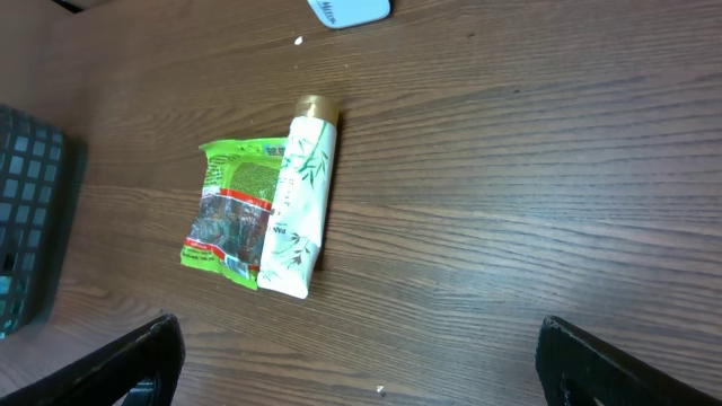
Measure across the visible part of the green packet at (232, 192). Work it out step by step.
True size ~ 16.1 cm
Opposite edges: (217, 272), (243, 141)
Size in the image = sqrt((243 - 217)**2 + (272 - 141)**2) = 134 px
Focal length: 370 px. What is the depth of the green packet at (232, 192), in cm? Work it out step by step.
Depth = focal length * true size / size in the image = 370 * 16.1 / 134 = 44.5 cm
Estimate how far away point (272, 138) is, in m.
0.461
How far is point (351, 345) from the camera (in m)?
0.359
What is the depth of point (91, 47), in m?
0.738
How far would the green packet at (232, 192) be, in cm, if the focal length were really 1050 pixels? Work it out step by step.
Depth = focal length * true size / size in the image = 1050 * 16.1 / 134 = 126.2 cm
